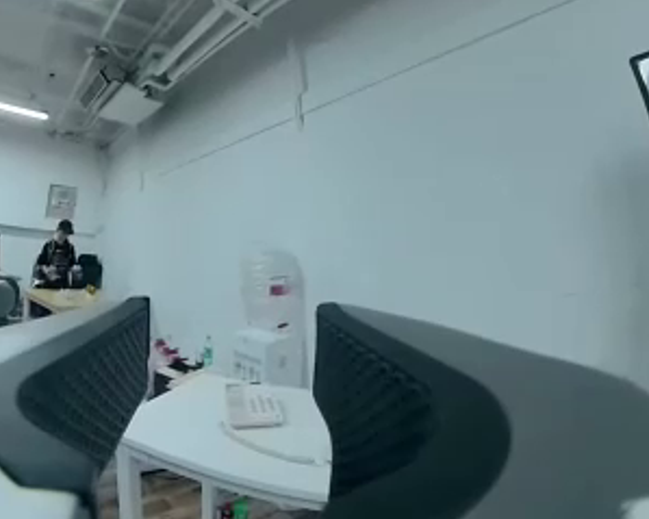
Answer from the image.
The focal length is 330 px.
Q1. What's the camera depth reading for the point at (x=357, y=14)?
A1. 1.59 m

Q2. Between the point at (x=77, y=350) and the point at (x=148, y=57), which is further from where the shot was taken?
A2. the point at (x=148, y=57)

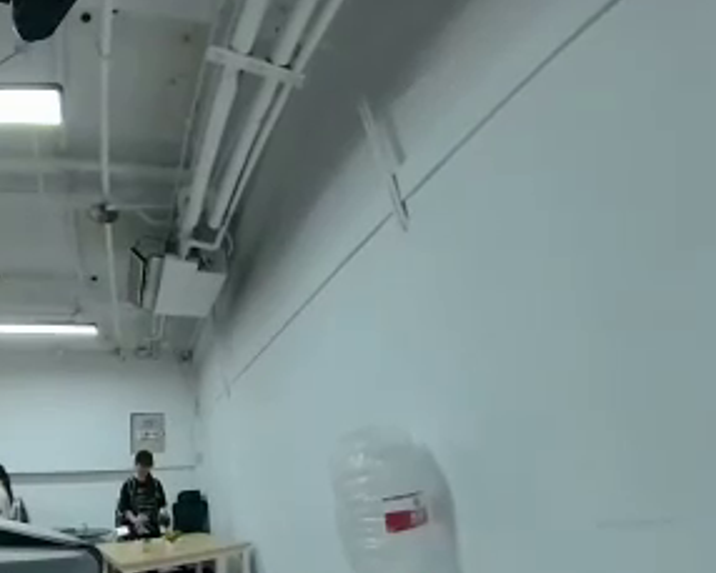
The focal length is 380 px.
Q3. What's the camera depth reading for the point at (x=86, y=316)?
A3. 3.68 m

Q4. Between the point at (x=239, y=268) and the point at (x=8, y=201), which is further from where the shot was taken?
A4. the point at (x=239, y=268)

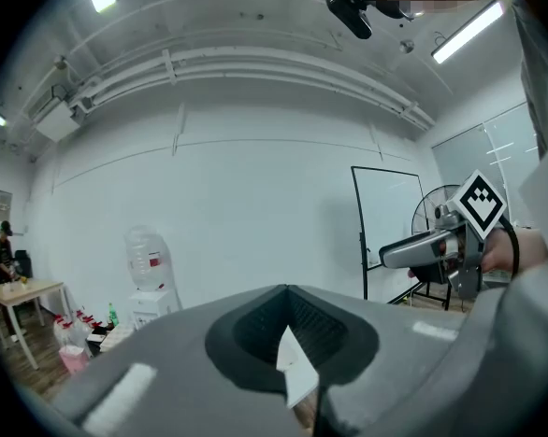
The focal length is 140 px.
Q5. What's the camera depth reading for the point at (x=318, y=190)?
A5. 1.31 m

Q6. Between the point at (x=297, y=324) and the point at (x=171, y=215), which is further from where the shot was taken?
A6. the point at (x=171, y=215)

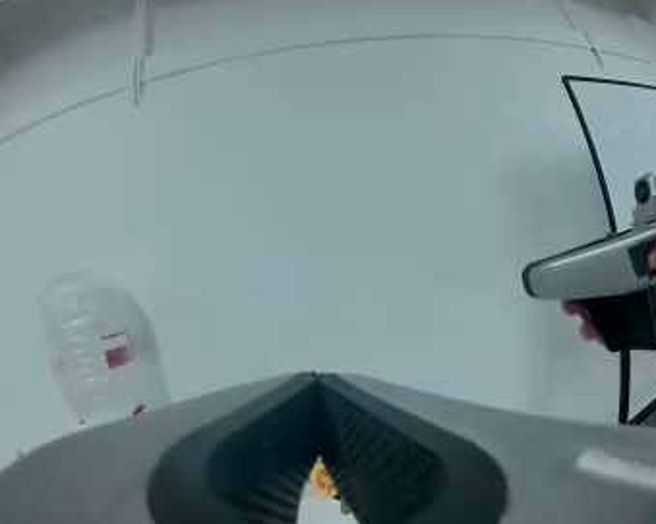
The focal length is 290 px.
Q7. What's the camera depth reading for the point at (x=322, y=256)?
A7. 0.99 m

